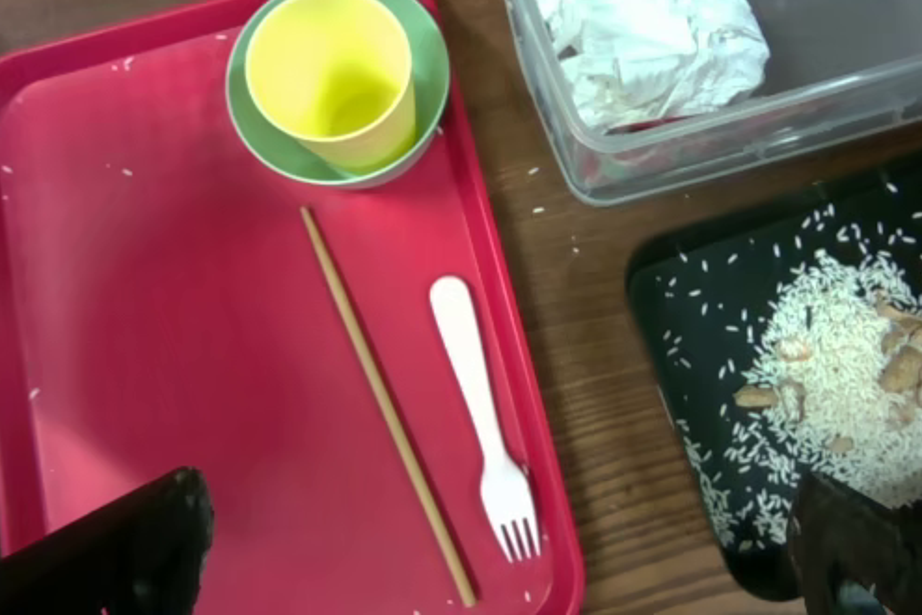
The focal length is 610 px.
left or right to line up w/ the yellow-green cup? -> left
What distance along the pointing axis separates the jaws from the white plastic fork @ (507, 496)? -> approx. 17.3 cm
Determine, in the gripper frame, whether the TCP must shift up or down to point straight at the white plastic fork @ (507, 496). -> down
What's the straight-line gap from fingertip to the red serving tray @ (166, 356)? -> approx. 31.6 cm
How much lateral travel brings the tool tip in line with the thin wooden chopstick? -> 2.3 cm left
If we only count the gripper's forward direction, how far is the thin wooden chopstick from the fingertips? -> approx. 15.5 cm
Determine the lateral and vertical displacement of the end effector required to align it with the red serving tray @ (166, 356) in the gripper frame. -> 19.3 cm left, 11.4 cm down
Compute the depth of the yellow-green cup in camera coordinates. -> approx. 31.7 cm
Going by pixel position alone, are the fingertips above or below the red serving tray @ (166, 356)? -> below
